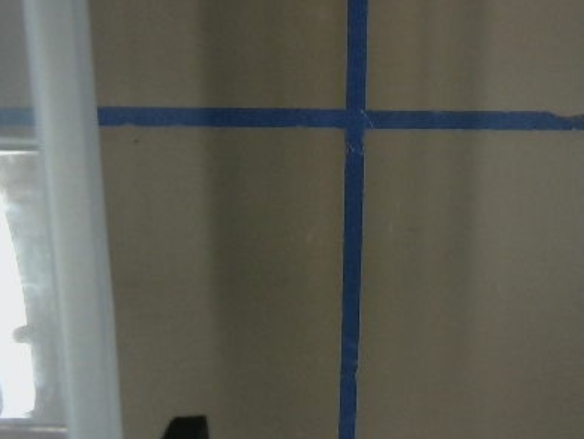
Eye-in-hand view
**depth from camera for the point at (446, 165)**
362 mm

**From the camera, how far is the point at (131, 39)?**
346 mm

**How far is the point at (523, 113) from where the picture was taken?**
353 mm

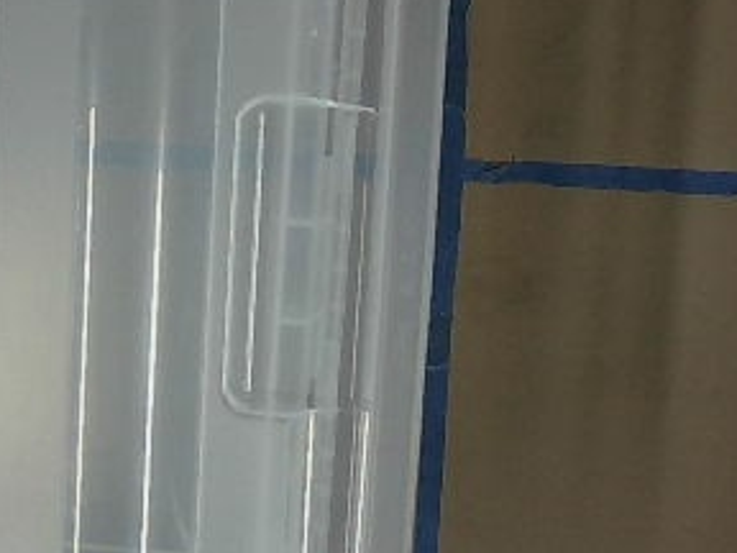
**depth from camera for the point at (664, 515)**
512 mm

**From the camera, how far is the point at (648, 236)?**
494 mm

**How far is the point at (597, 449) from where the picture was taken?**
508 mm

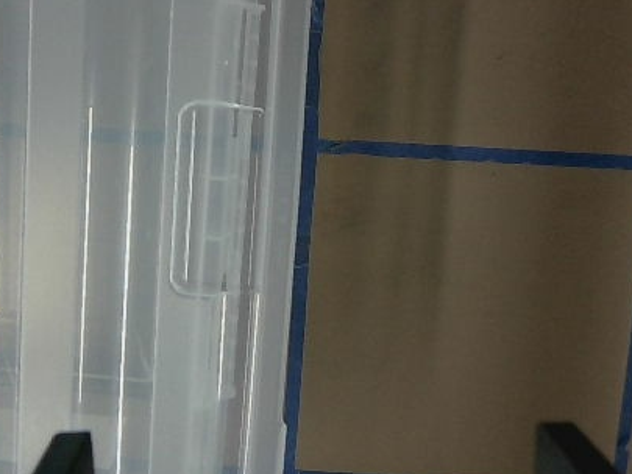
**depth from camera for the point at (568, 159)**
503 mm

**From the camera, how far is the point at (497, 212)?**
507 mm

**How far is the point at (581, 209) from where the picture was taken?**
510 mm

